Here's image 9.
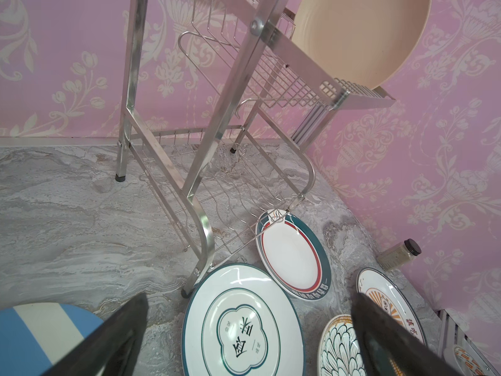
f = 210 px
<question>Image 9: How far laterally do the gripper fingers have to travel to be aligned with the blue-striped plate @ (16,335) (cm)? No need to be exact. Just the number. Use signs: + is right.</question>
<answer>-24</answer>
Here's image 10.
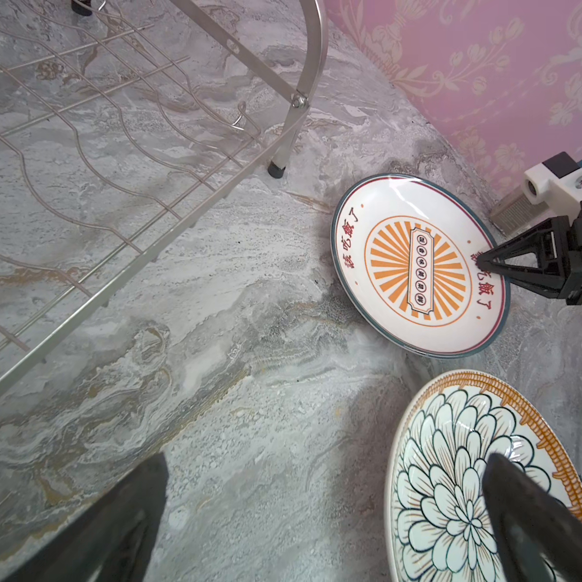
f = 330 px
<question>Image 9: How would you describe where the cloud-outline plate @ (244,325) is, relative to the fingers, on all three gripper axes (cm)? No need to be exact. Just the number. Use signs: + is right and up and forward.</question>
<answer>-1, -25, +15</answer>
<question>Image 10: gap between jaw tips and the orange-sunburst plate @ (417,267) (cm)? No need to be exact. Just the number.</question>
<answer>29</answer>
